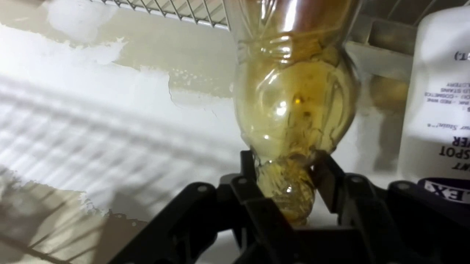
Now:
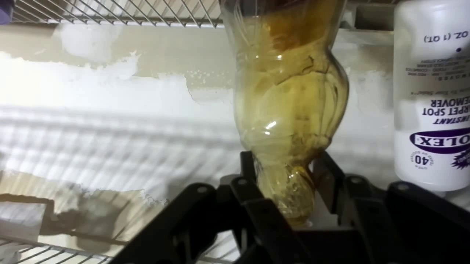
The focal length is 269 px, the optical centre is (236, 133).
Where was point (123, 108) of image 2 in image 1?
[91, 94]
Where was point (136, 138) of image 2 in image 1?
[95, 130]
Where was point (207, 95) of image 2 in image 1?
[188, 98]
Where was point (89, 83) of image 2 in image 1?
[62, 60]
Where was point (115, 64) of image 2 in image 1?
[97, 47]
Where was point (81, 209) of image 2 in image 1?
[4, 201]
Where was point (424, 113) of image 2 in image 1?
[442, 154]
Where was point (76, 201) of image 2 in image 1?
[2, 190]
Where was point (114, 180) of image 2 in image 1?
[55, 174]
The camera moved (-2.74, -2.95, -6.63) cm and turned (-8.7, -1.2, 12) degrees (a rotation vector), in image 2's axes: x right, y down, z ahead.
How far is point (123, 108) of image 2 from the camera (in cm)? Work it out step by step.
In image 1: (91, 94)
Lens distortion: small
Without the rotation = (91, 94) rotated by (8.7, 1.2, -12) degrees = (85, 83)
Shift in x = 85 - 123 = -38 px
Pixels from centre = 85 - 236 = -151 px
Depth = (focal length * move right - pixels from centre * move ahead) / shift = (269 * (-2.74) - (-151) * (-6.63)) / (-38) = (-737.06 - 1001.13) / (-38) = -1738.19 / (-38) = 45.7 cm
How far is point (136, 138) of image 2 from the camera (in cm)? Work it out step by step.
In image 1: (95, 130)
Lens distortion: small
Without the rotation = (95, 130) rotated by (8.7, 1.2, -12) degrees = (100, 118)
Shift in x = 100 - 136 = -36 px
Pixels from centre = 100 - 236 = -136 px
Depth = (focal length * move right - pixels from centre * move ahead) / shift = (269 * (-2.74) - (-136) * (-6.63)) / (-36) = (-737.06 - 901.68) / (-36) = -1638.74 / (-36) = 45.5 cm
